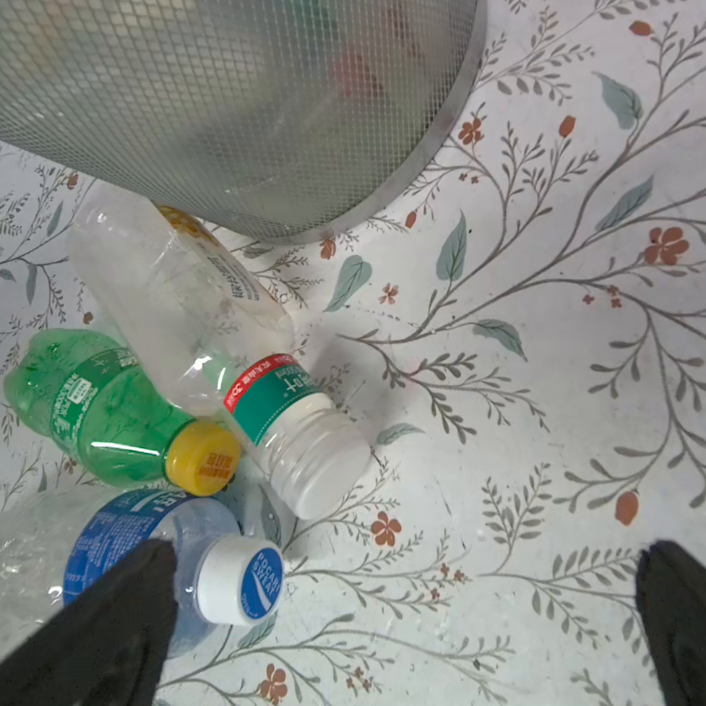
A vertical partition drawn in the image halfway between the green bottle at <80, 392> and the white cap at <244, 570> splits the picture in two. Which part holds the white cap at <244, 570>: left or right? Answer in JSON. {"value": "right"}
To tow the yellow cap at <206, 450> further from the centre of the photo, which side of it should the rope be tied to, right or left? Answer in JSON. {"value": "left"}
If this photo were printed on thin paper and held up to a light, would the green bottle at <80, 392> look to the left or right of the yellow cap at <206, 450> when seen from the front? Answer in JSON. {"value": "left"}
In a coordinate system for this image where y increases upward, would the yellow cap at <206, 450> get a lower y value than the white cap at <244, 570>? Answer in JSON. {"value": "no"}
